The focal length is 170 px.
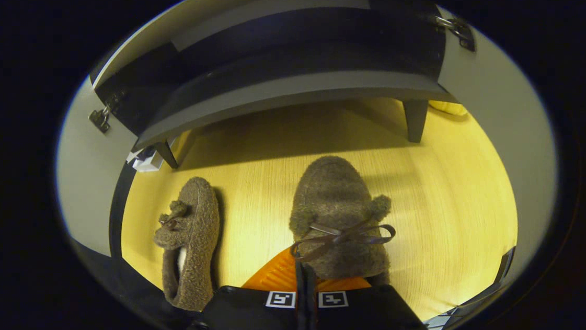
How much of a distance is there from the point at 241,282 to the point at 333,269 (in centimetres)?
15.5

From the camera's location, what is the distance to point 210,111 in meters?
0.163

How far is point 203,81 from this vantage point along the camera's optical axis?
0.253 metres

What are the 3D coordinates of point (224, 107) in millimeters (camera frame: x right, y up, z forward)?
(-73, 70, 158)

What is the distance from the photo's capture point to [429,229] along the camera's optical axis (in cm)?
13.8

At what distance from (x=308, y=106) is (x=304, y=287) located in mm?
315

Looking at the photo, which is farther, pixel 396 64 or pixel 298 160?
pixel 298 160

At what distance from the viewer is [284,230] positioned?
0.188m

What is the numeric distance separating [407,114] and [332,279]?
0.744 feet

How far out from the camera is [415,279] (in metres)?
0.109

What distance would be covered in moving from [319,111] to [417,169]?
7.95 inches

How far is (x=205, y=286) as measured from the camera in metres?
0.128

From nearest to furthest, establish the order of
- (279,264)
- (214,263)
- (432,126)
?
(279,264) → (214,263) → (432,126)

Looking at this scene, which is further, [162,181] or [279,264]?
[162,181]

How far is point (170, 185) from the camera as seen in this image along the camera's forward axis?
280mm

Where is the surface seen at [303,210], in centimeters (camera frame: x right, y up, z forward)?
(0.8, -3.9, 12.2)

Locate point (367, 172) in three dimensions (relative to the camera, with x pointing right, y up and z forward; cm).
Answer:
(9.8, -1.0, 20.5)

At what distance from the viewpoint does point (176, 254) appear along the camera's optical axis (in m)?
0.155

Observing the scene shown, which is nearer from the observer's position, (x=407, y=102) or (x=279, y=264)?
(x=279, y=264)

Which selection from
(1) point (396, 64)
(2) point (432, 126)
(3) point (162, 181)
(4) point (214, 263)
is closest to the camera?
(1) point (396, 64)

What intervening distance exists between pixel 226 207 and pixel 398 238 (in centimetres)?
23.5

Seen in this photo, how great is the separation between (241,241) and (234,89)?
0.719ft

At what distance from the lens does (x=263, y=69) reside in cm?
19.4
